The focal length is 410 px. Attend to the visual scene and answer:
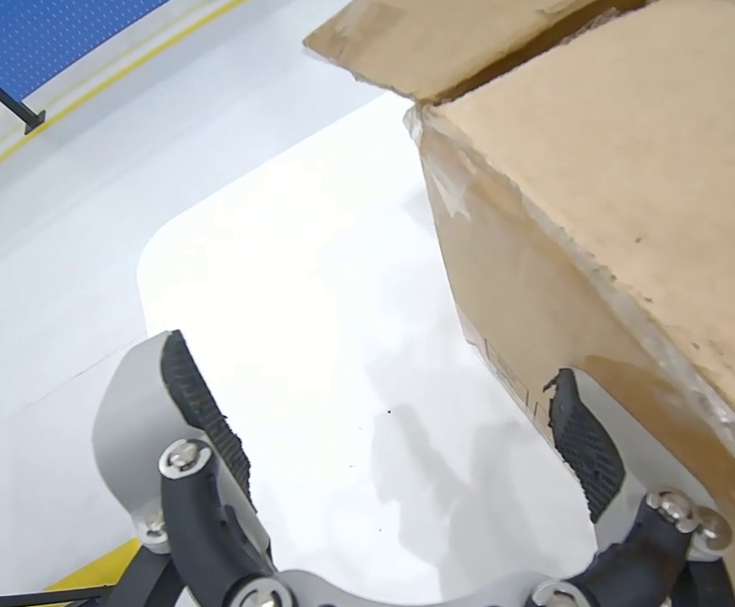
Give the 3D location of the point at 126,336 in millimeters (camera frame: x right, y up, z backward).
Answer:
(-762, -107, -1331)

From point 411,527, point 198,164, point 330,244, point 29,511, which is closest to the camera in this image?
point 411,527

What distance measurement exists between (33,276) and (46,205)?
0.39 m

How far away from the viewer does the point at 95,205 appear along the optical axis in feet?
5.65

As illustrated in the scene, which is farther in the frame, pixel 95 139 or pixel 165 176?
pixel 95 139

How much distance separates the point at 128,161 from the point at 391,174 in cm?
183.2

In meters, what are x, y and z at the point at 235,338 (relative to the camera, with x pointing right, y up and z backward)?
(-0.097, -0.026, -0.306)

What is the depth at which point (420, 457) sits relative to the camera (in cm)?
22.3

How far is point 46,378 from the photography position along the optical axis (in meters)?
1.36

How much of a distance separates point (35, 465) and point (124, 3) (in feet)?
7.08

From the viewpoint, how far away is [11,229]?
1851 millimetres

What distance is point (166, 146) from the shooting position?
1.76 metres

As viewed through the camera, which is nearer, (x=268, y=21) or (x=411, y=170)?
(x=411, y=170)

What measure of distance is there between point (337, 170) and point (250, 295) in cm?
13.0

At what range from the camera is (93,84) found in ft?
7.41

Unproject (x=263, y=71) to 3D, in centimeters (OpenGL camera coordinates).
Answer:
(-43.2, 96.3, -179.9)

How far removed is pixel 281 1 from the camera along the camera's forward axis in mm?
2043

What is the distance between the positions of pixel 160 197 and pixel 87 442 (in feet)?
2.96

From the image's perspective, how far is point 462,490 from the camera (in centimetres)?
20.7

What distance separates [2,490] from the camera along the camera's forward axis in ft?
3.98

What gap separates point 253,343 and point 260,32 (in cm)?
212.4

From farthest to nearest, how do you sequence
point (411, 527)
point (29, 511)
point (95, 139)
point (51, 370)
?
point (95, 139) → point (51, 370) → point (29, 511) → point (411, 527)

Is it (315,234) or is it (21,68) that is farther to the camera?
(21,68)
